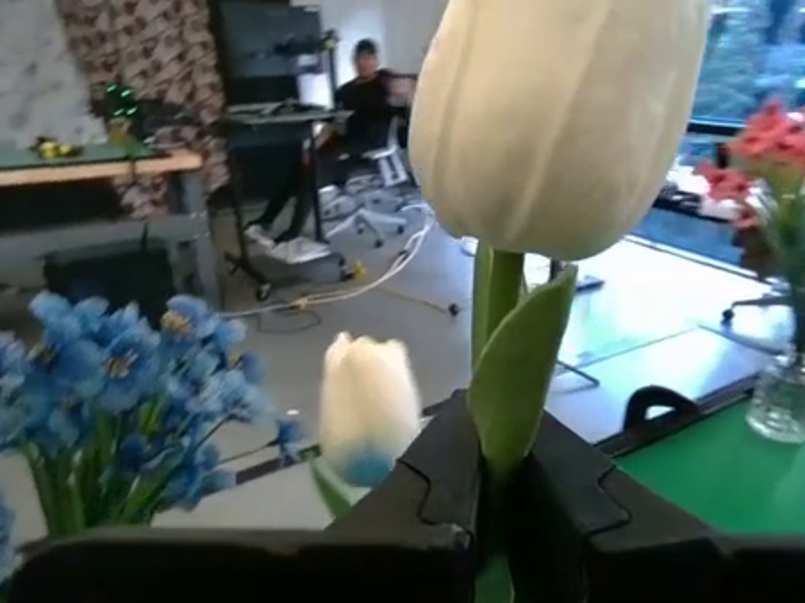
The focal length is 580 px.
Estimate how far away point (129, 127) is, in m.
2.696
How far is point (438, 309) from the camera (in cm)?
311.8
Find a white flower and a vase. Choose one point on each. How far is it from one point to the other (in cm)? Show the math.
White flower: at (557, 81), depth ≈ 7.0 cm
Vase: at (788, 389), depth ≈ 66.1 cm
Gap across the image ≈ 41.4 cm
Depth gap = 66.1 − 7.0 = 59.1 cm
Total distance = √(gap across the image² + depth gap²) = √(41.4² + 59.1²) = 72.2 cm
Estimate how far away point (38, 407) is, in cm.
23.1
